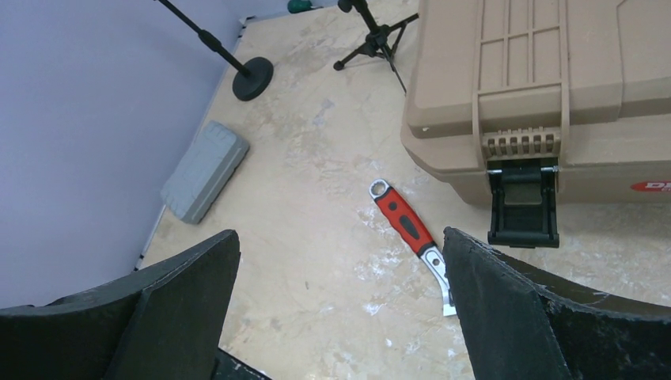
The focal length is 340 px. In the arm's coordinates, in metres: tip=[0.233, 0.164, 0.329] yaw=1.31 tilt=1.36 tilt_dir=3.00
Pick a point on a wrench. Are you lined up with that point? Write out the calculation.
Wrench: pixel (402, 222)
Going straight down, the gripper lands at: (474, 338)
Offset right in the image: about -0.062 m
Offset up in the image: about 0.148 m
Image right, in the arm's axes = (cos(yaw), sin(yaw)) = (cos(1.31), sin(1.31)) = (0.258, 0.966)
Image up, in the arm's axes = (-sin(yaw), cos(yaw)) = (-0.966, 0.258)
Move = offset right * image right + offset up * image up = -0.062 * (0.258, 0.966) + 0.148 * (-0.966, 0.258) = (-0.159, -0.022) m
Target = tip + move = (0.233, 0.164) + (-0.159, -0.022) = (0.074, 0.142) m
Length of the move = sqrt((-0.159)^2 + (-0.022)^2) = 0.161 m
Lined up (within 0.02 m)? 0.161 >= 0.02, so no
